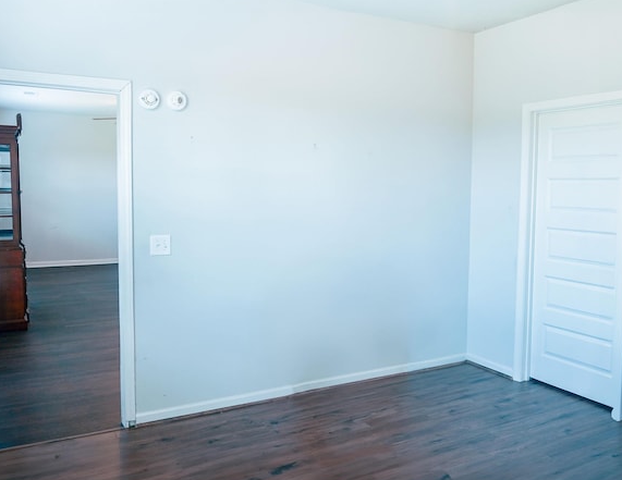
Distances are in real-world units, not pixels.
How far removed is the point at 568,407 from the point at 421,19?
2.95m

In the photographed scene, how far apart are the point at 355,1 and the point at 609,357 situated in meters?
2.92

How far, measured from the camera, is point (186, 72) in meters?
3.34

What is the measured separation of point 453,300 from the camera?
15.1 ft

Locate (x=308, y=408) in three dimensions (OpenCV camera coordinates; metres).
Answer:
(-0.02, 1.13, 3.67)

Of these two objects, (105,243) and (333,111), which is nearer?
(333,111)

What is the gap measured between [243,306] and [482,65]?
272 centimetres

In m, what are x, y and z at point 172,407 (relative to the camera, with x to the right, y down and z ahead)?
(-0.88, 1.07, 3.47)

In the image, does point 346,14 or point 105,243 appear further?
point 105,243

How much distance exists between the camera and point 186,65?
334 cm

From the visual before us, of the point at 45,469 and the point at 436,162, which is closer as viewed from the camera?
the point at 45,469

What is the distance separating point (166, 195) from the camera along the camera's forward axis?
3348 mm

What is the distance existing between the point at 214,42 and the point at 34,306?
183 inches

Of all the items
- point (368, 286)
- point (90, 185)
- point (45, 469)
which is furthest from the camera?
point (90, 185)

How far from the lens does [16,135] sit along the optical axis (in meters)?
5.56

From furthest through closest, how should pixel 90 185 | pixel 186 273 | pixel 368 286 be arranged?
1. pixel 90 185
2. pixel 368 286
3. pixel 186 273

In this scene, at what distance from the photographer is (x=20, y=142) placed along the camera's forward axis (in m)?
9.11

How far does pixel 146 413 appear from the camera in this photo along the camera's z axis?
3.39 m

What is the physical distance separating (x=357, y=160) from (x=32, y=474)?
2.81m

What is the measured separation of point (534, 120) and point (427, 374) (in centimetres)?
211

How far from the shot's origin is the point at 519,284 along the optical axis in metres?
4.20

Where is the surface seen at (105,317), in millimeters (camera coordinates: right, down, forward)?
(-2318, 870, 6124)

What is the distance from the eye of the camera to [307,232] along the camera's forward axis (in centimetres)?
385
